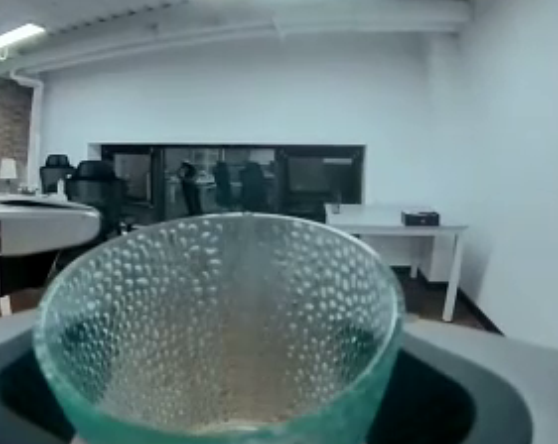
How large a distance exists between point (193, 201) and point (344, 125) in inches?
66.81

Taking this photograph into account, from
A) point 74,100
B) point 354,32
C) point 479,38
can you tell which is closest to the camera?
point 479,38

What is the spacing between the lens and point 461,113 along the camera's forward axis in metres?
2.421

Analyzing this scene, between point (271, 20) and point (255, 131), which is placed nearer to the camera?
point (271, 20)

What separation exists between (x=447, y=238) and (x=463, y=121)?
103.6cm

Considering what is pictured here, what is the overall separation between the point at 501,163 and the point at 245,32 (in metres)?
2.343

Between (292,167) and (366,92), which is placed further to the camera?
(292,167)

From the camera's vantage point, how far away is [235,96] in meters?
3.066

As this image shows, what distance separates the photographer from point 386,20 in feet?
6.909

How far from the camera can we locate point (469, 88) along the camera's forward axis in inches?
87.57

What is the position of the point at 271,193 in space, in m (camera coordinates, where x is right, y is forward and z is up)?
(-0.087, 3.488, 0.330)

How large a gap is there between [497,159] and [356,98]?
1465mm

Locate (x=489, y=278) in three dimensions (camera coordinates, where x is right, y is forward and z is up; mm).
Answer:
(1589, 2158, -476)

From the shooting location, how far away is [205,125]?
10.489 ft

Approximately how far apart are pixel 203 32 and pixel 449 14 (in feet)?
7.056

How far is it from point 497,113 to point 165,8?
3.407m

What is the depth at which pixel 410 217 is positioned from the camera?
2095 millimetres

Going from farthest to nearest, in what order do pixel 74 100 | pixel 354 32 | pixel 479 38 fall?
1. pixel 74 100
2. pixel 354 32
3. pixel 479 38

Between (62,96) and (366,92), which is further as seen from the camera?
(62,96)

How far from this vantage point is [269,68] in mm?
2938

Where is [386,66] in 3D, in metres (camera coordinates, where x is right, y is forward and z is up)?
(1.142, 2.761, 1.519)

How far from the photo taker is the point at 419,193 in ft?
9.830

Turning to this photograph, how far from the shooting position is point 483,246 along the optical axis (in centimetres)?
226.1
